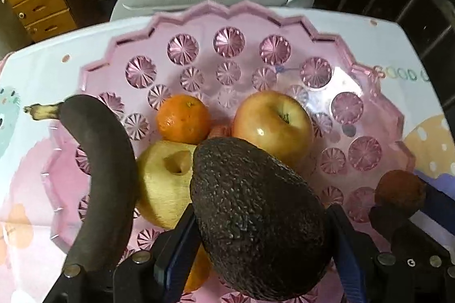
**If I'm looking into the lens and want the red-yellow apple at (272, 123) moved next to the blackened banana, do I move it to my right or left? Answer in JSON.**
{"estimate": "right"}

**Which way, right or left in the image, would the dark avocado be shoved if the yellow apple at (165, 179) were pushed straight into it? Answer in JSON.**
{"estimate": "right"}

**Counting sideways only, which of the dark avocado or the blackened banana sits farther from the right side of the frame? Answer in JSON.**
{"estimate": "the blackened banana"}

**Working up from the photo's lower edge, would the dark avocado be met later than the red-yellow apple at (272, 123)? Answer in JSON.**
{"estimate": "no"}

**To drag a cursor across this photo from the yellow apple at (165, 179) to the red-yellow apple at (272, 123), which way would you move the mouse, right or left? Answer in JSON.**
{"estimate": "right"}

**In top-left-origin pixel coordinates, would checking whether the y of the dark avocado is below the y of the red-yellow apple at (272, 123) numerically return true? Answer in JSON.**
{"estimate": "no"}

